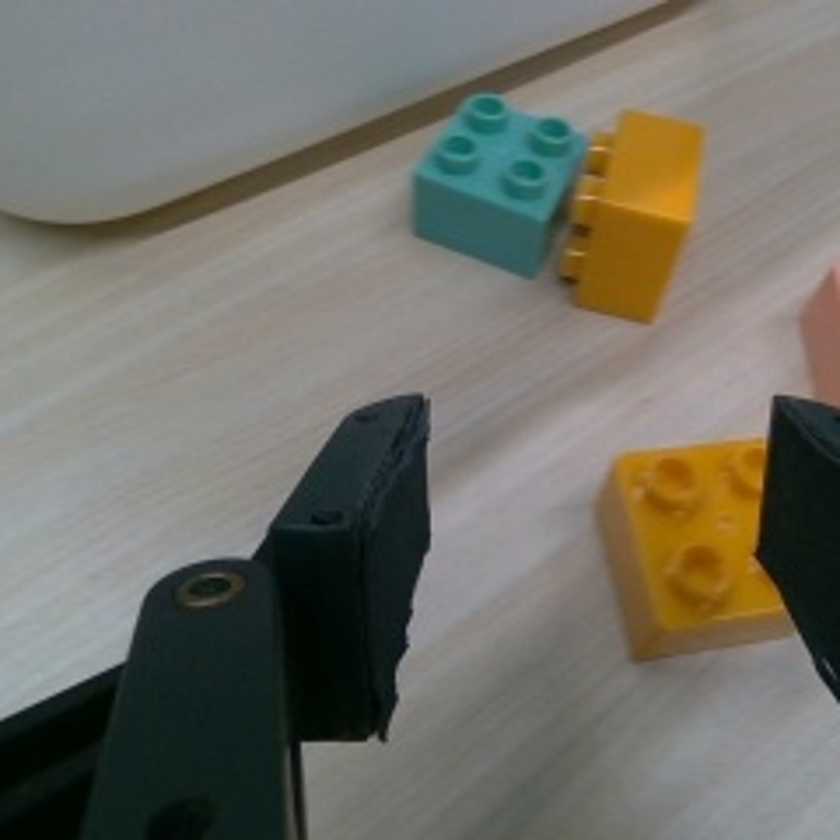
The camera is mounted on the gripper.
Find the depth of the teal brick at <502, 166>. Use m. Approximately 0.166 m.
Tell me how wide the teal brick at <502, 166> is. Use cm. 3.1 cm, roughly.
